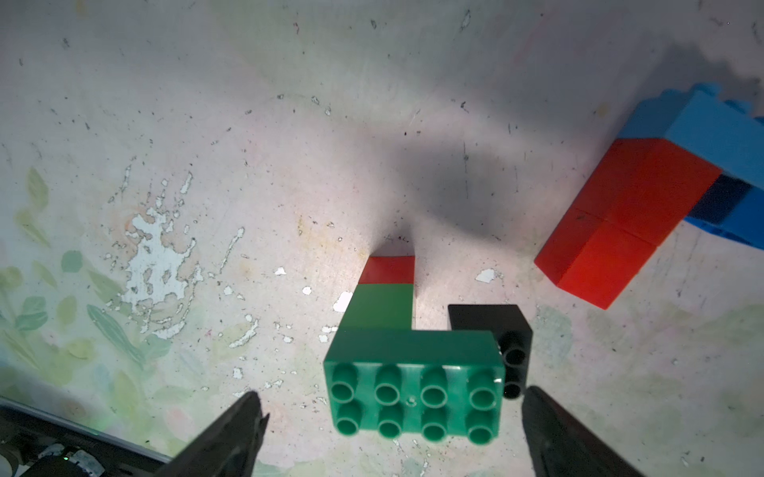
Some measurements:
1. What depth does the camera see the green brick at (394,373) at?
82 millimetres
